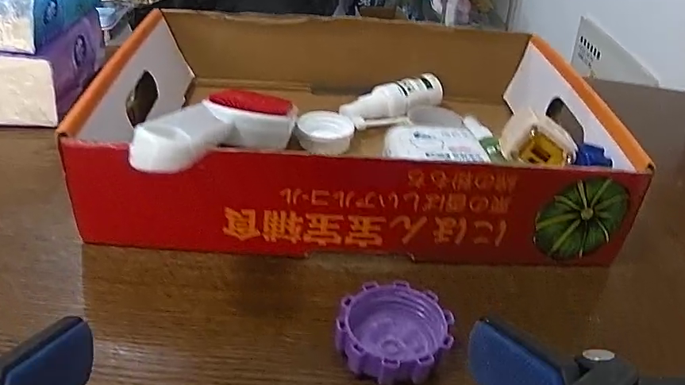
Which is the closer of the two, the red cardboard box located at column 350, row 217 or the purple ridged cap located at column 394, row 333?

The purple ridged cap

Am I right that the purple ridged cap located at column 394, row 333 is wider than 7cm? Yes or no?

No

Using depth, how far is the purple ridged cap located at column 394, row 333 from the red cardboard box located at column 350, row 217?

~2.7in

